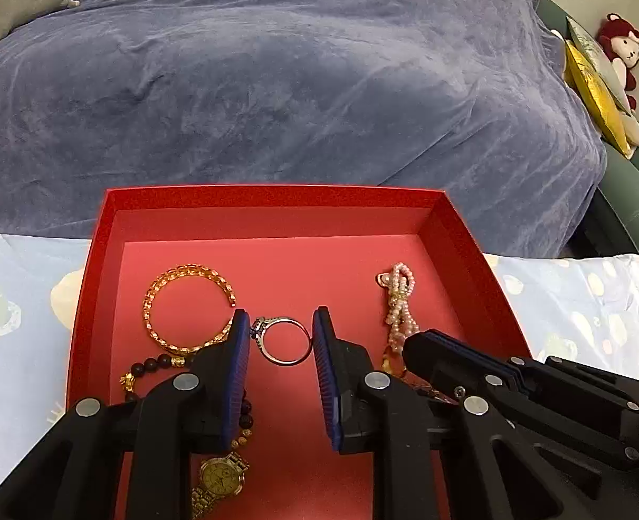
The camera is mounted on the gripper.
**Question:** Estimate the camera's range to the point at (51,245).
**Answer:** I'd estimate 18.1cm.

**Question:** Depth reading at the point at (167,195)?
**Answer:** Depth: 18.0cm.

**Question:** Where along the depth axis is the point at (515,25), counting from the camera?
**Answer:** It's 85.7cm away.

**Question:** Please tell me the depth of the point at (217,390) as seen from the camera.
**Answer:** Close to 7.9cm.

